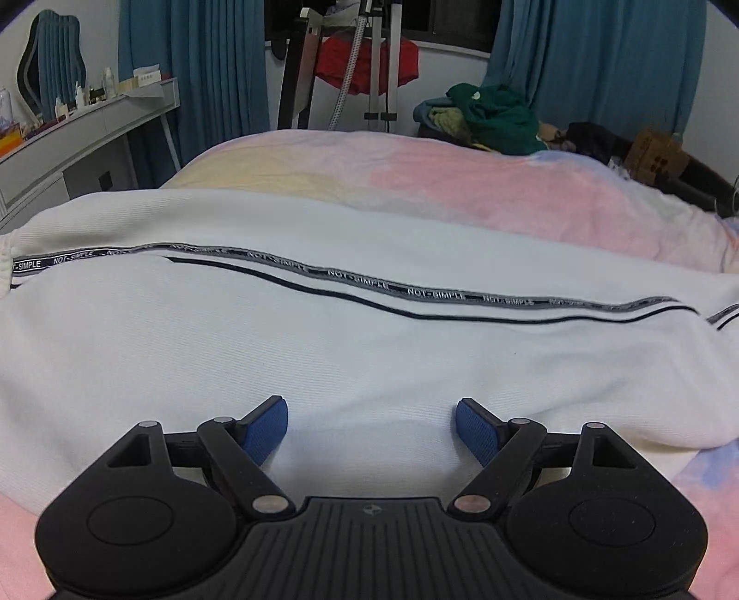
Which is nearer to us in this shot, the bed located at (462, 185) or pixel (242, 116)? the bed located at (462, 185)
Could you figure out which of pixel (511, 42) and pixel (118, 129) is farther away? pixel (511, 42)
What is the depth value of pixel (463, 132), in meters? 1.26 m
